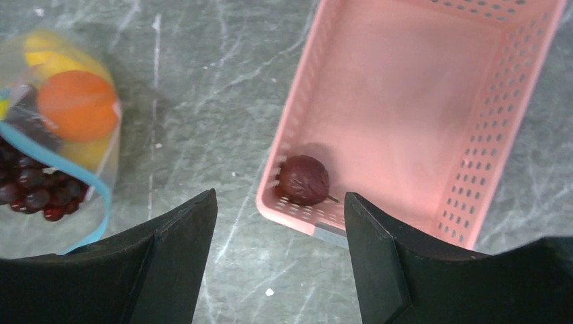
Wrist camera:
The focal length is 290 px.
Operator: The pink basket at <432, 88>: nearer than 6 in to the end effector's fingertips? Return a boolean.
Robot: false
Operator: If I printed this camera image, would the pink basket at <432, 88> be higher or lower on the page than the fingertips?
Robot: higher
